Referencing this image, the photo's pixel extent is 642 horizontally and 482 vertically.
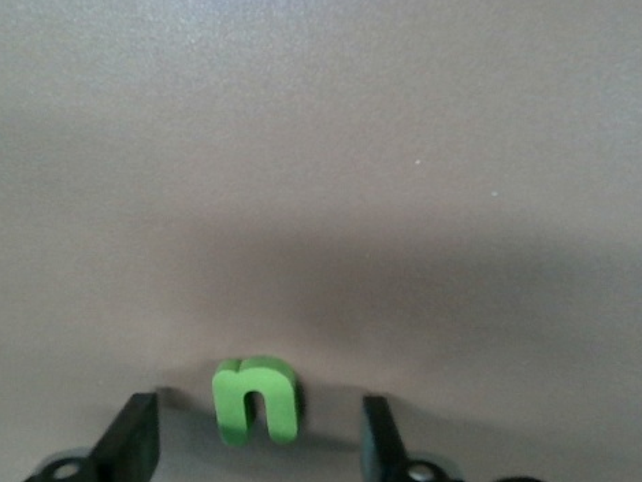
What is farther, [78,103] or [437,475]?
[78,103]

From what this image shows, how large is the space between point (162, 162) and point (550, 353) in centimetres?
12.3

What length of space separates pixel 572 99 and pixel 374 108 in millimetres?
52

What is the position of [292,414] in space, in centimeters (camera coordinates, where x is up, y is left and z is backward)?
(-5.0, 0.8, -15.2)

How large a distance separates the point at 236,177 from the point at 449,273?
6.6 cm

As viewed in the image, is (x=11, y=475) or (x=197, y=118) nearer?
(x=197, y=118)

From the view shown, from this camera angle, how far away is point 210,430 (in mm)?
161

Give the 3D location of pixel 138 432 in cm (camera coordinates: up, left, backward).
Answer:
(-5.0, 4.8, -13.8)

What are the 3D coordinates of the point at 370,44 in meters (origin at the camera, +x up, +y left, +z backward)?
(0.052, -0.013, -0.139)

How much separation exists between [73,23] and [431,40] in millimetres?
97

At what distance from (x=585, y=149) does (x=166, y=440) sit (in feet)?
0.483

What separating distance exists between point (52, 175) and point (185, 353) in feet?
0.210

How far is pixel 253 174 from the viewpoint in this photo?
0.146m

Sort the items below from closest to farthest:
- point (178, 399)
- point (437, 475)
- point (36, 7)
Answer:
point (437, 475) < point (36, 7) < point (178, 399)

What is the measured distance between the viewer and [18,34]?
0.140 metres

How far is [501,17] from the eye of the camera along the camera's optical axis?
0.138m

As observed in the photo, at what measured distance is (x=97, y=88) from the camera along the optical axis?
0.467ft

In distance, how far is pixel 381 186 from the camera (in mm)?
146

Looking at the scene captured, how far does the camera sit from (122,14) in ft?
0.455

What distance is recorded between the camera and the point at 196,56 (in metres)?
0.141

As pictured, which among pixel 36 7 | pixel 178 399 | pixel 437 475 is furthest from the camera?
pixel 178 399

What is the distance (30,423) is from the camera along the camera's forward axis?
162mm

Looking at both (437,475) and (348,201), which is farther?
(348,201)
